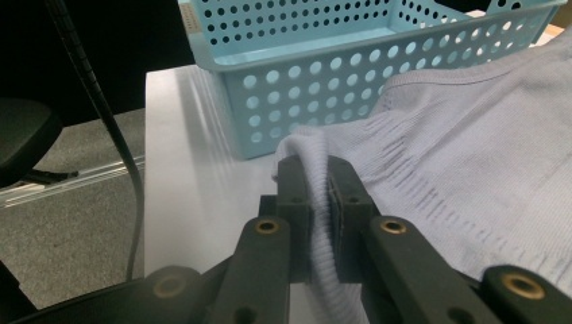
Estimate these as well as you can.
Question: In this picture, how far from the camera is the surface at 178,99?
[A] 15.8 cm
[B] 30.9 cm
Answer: B

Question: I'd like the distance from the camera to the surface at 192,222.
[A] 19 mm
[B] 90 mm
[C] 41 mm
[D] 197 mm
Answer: D

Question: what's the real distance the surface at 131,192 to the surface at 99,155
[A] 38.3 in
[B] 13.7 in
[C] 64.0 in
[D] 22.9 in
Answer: B

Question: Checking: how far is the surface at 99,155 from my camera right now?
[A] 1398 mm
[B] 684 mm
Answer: A

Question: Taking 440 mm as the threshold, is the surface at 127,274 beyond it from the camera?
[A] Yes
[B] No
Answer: A

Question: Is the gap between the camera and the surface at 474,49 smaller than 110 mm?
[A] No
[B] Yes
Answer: A

